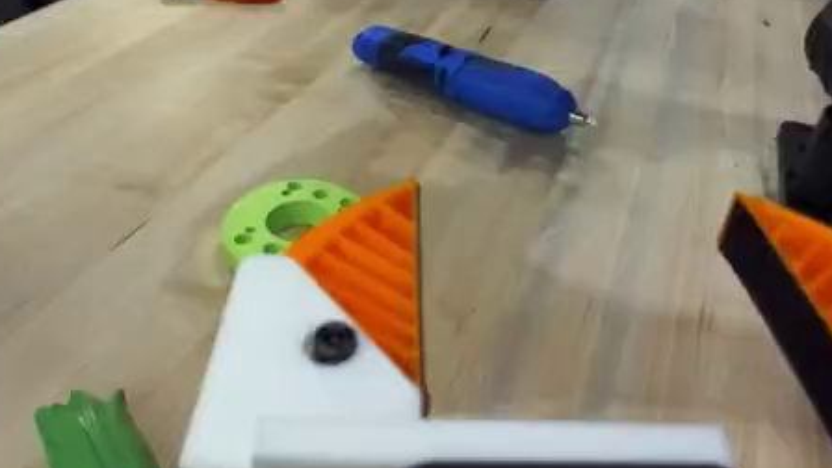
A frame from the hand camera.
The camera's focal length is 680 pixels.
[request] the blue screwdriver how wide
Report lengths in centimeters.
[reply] 4
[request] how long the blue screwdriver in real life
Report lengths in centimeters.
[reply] 22
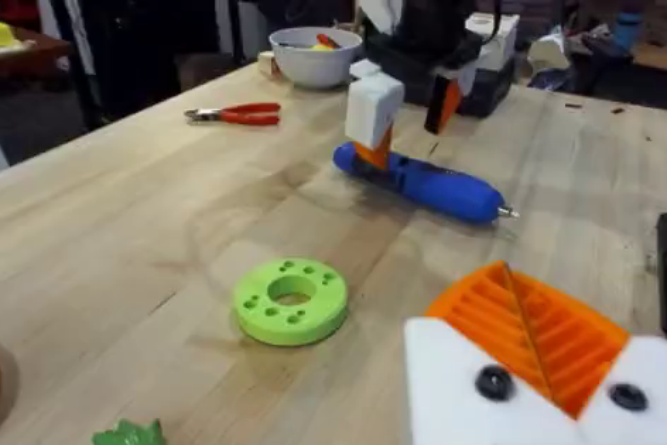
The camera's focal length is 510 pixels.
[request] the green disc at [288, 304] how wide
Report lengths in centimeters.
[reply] 9
